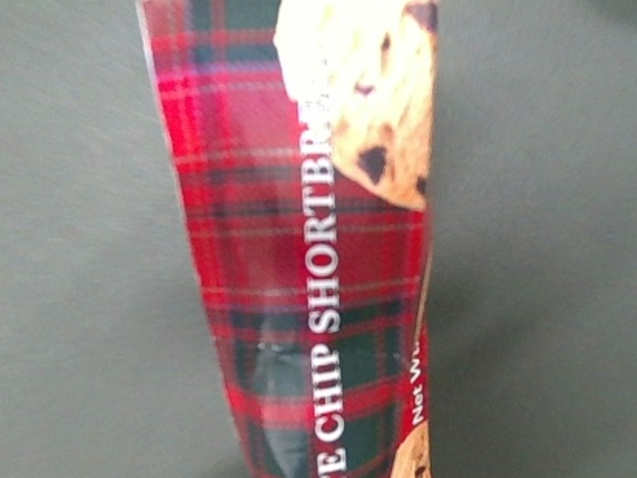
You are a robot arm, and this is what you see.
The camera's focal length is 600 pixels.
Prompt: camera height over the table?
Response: 18.7 centimetres

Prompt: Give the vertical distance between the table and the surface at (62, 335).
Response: 0.0 centimetres

